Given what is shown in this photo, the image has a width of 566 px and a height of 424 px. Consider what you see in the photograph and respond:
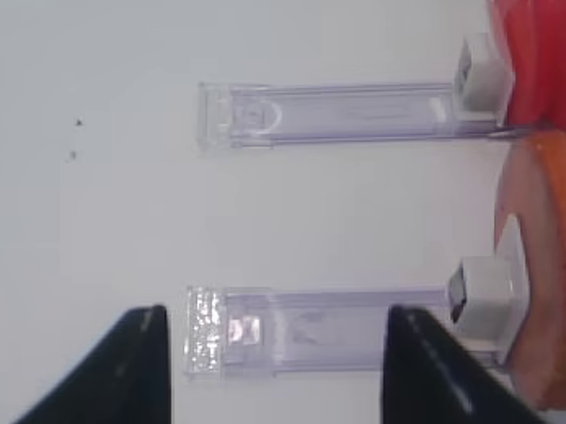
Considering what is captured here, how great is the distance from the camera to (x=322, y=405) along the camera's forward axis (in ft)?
1.076

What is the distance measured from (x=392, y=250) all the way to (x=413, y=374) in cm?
26.0

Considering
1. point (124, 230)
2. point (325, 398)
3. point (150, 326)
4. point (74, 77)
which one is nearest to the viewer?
point (150, 326)

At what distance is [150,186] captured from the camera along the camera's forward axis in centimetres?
39.1

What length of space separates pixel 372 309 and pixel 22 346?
15.4cm

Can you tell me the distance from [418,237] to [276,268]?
6.5 cm

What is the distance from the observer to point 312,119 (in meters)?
0.402

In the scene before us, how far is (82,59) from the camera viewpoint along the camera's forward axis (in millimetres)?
439

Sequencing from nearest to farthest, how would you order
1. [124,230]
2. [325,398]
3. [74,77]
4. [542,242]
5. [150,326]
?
1. [150,326]
2. [542,242]
3. [325,398]
4. [124,230]
5. [74,77]

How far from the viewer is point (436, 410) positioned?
3.66 inches

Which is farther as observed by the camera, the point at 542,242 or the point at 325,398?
the point at 325,398

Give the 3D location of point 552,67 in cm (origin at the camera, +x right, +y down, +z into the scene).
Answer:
(11.4, -6.1, 33.8)

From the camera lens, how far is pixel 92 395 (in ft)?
0.294

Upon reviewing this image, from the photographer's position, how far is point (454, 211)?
0.367 meters

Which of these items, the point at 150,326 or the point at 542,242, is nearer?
the point at 150,326

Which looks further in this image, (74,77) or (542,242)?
(74,77)

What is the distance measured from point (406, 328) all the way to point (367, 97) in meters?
0.308

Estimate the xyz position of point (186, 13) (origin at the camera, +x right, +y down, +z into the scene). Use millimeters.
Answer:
(-55, -114, 452)

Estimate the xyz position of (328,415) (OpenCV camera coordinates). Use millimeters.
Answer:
(18, 80, 326)

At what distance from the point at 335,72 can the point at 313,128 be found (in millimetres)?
39

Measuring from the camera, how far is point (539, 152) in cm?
27.0

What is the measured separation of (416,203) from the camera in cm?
37.1

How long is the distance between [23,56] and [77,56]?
0.032 meters
